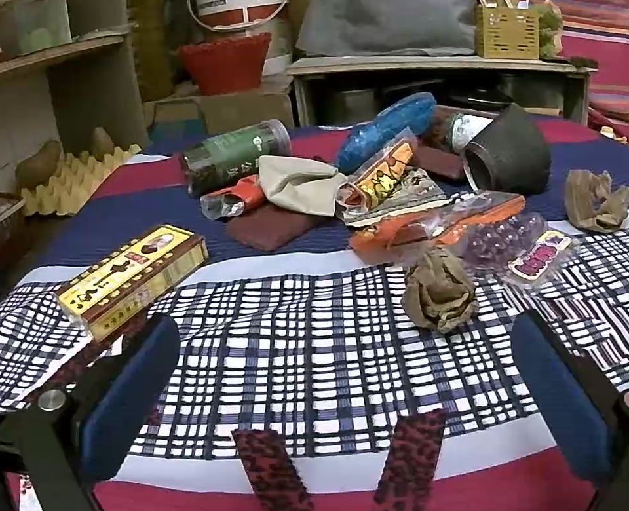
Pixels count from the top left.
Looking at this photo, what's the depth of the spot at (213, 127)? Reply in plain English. Measured from the camera, the spot at (213, 127) is 0.823 metres away.
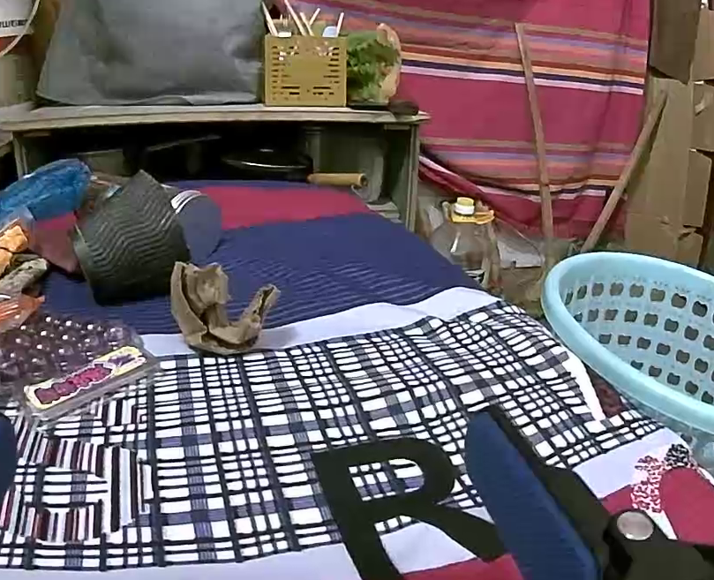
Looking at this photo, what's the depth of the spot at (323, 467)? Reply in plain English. Measured from the camera, the spot at (323, 467) is 0.227 metres away.
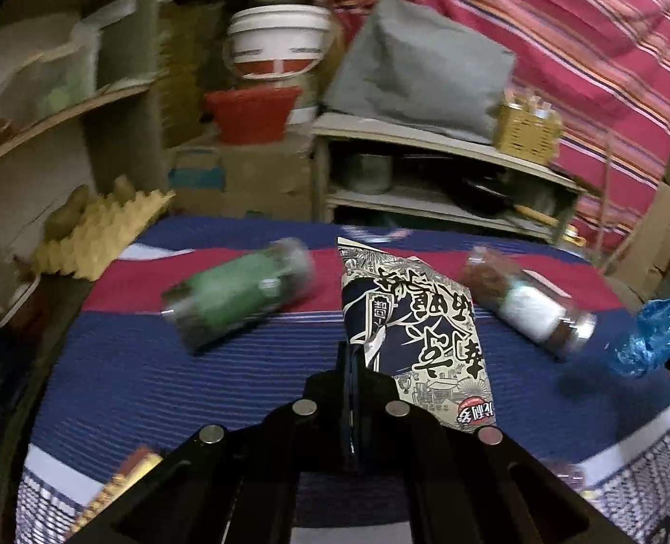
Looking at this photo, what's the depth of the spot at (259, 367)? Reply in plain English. Measured from the camera, the spot at (259, 367) is 0.223 metres away.
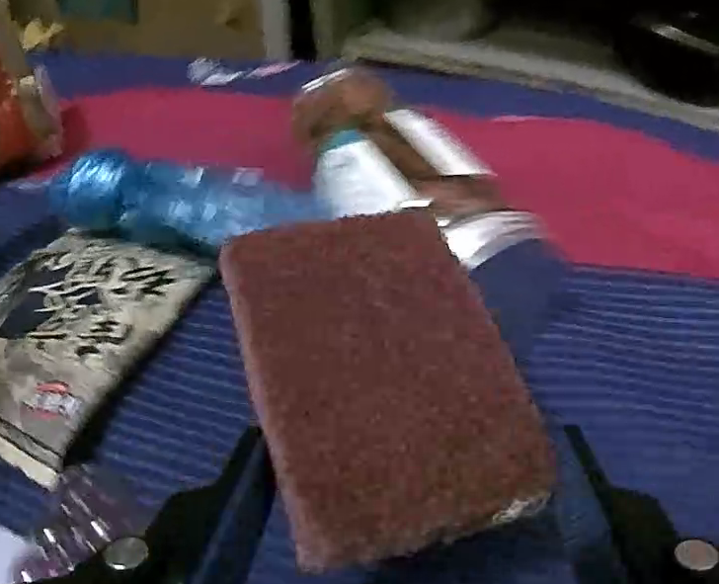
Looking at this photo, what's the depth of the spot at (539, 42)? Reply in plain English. Measured from the camera, the spot at (539, 42) is 0.764 metres away.
